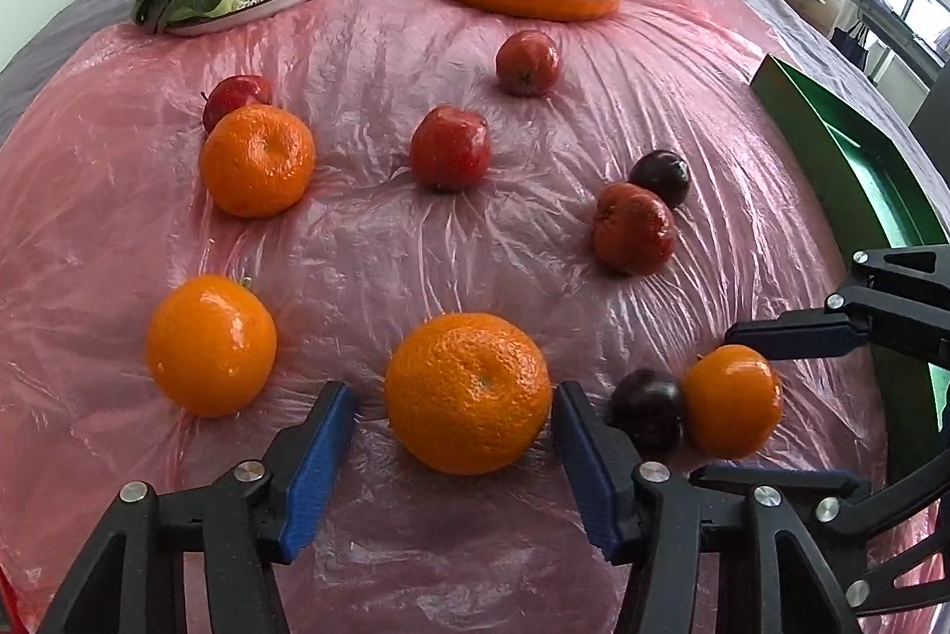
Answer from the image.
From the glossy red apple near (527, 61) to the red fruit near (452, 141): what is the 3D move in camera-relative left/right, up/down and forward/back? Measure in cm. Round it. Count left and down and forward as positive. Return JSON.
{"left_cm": 4, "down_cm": 5, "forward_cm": -3}
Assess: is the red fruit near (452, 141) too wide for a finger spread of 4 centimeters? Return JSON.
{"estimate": false}
